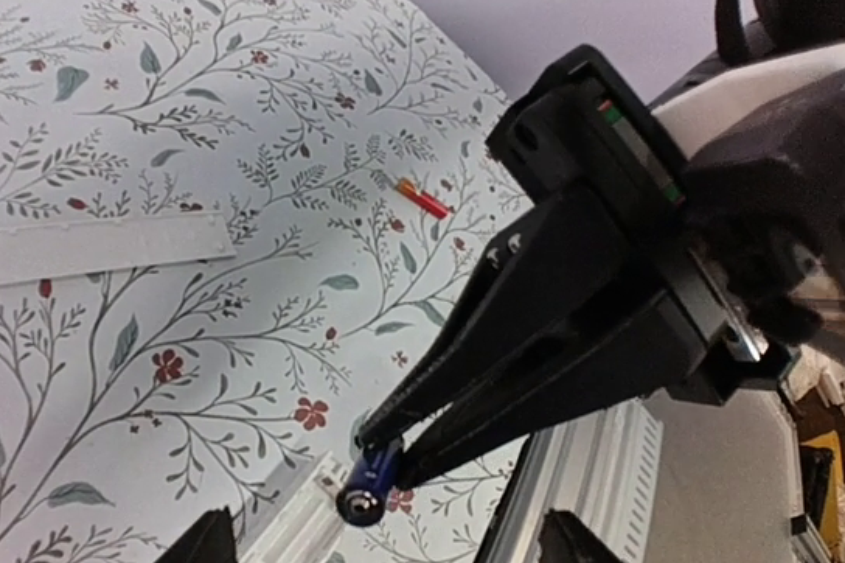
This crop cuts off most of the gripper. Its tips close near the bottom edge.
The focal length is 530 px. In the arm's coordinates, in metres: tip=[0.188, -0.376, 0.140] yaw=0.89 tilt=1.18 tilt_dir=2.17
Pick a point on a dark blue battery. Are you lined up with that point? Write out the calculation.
Dark blue battery: at (362, 498)
Going straight down, the gripper lands at: (374, 540)
Gap right in the picture ≈ -0.005 m
Gap up in the picture ≈ 0.008 m
Picture right, in the arm's axes = (cos(yaw), sin(yaw)) = (cos(0.89), sin(0.89)) = (0.629, 0.777)
Picture up, in the arm's axes = (-sin(yaw), cos(yaw)) = (-0.777, 0.629)
Move = gap right × picture right + gap up × picture up = -0.005 × (0.629, 0.777) + 0.008 × (-0.777, 0.629) = (-0.009, 0.001) m
Goal = tip + move = (0.188, -0.376) + (-0.009, 0.001) = (0.179, -0.375) m
Distance to move = √((-0.009)² + 0.001²) = 0.009 m
Lined up (within 0.02 m)? 0.009 < 0.02, so yes
